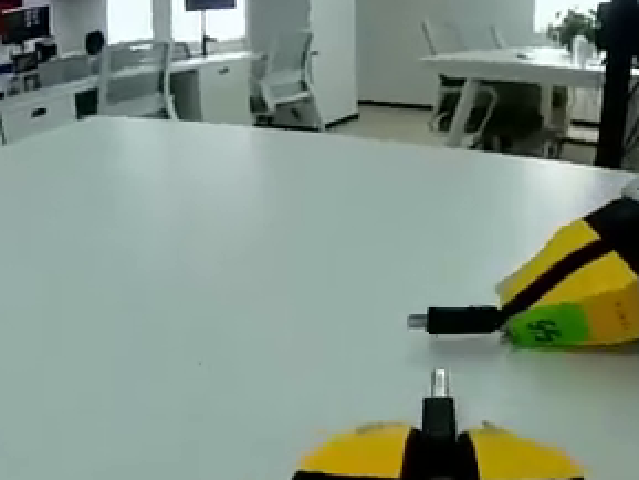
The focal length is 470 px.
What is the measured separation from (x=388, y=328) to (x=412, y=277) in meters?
0.042

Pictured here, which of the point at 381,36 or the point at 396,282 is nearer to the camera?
the point at 396,282

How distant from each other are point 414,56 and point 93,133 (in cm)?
449.0

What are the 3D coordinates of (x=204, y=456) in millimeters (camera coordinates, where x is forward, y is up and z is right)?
(131, -66, -39)

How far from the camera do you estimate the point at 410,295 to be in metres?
0.204

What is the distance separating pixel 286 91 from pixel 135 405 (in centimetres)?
319.7

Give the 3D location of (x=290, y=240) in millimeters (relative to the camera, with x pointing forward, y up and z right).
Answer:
(265, 0, -16)

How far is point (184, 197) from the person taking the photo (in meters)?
0.349

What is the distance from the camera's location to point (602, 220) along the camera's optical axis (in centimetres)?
15.6

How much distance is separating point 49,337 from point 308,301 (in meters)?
0.127

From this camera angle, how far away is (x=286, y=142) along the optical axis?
0.481 m

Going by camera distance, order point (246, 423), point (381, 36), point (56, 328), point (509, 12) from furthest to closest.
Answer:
point (381, 36) > point (509, 12) > point (56, 328) > point (246, 423)

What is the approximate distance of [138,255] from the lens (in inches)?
10.35

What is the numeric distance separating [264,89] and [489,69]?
1.735 m

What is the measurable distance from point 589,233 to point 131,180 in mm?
375

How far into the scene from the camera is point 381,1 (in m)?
4.536

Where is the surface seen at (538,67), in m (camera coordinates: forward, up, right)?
(1.467, 0.627, 0.773)

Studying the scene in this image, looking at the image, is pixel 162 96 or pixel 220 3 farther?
pixel 220 3

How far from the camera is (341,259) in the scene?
0.240 meters

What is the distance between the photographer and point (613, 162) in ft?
1.666

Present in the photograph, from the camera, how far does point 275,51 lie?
292.3 cm

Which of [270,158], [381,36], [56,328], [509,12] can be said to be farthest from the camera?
[381,36]

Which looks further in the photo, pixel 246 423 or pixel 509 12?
pixel 509 12
